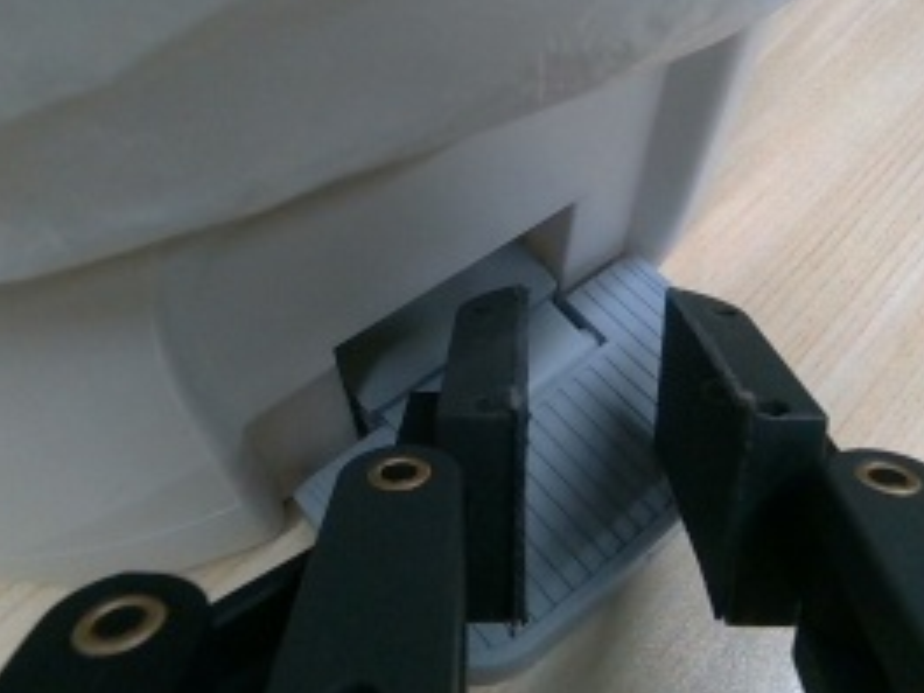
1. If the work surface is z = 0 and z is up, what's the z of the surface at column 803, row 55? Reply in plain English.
Its height is 0.0 centimetres.
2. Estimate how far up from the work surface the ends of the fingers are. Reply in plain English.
The drop is 1.8 centimetres.
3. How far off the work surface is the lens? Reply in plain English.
It's 11.3 centimetres up.
